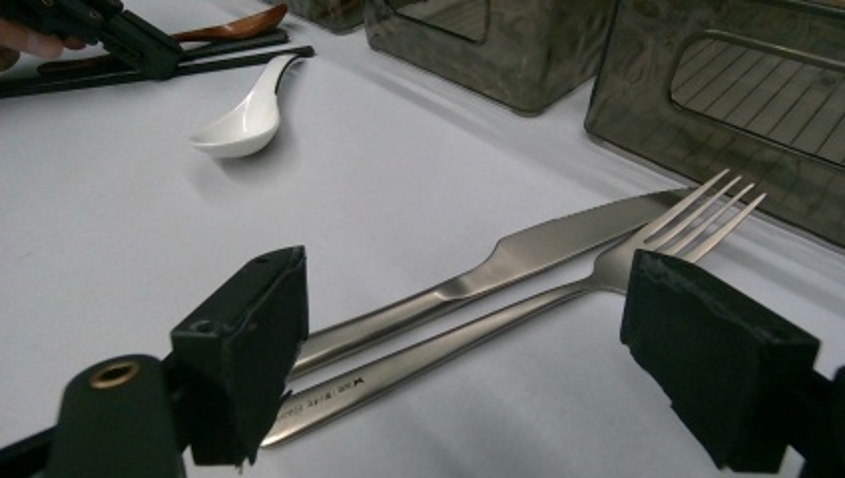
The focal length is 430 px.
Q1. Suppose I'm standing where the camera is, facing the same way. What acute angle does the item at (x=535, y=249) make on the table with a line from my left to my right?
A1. 24 degrees.

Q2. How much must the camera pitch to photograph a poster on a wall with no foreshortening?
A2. 48 degrees.

